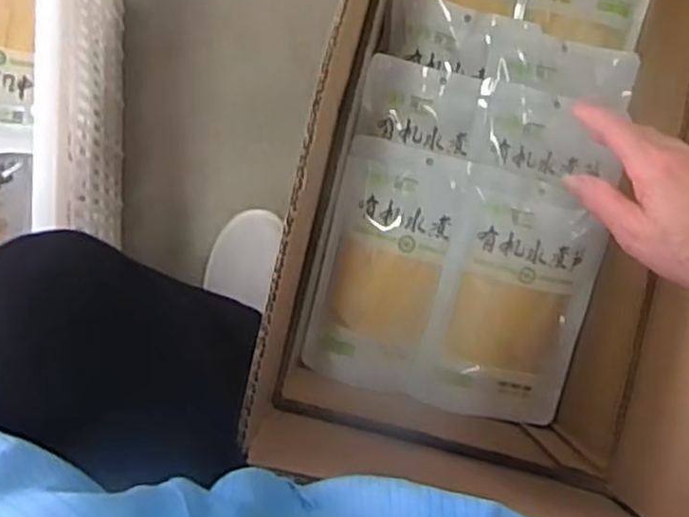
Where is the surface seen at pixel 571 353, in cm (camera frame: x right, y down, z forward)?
(24.3, 10.0, 80.4)

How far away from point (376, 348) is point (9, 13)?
0.48 m

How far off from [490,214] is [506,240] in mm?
30

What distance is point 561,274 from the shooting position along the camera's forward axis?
0.76 metres

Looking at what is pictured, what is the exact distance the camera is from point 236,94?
83.8 centimetres

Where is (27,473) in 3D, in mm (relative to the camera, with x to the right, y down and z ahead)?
(-133, 90, 330)

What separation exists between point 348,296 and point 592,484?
0.29 m

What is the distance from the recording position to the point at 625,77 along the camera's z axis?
802mm

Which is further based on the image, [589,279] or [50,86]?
[589,279]

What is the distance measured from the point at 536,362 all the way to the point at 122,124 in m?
0.51

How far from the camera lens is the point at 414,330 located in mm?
782

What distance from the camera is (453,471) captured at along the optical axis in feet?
2.11

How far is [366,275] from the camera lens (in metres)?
0.78

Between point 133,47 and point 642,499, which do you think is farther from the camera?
point 133,47

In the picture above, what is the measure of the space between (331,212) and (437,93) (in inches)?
6.50

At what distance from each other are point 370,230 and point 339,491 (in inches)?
15.29

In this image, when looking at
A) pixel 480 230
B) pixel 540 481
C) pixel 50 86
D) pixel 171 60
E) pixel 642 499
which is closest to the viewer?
pixel 50 86

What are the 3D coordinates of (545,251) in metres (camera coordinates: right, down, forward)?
(0.202, -0.007, 0.750)

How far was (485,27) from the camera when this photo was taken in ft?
2.52

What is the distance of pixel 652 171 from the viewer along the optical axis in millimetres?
420

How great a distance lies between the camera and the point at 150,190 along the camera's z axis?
0.83 metres

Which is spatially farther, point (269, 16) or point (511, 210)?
point (269, 16)

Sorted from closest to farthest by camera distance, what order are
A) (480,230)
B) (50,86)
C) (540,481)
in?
1. (50,86)
2. (540,481)
3. (480,230)
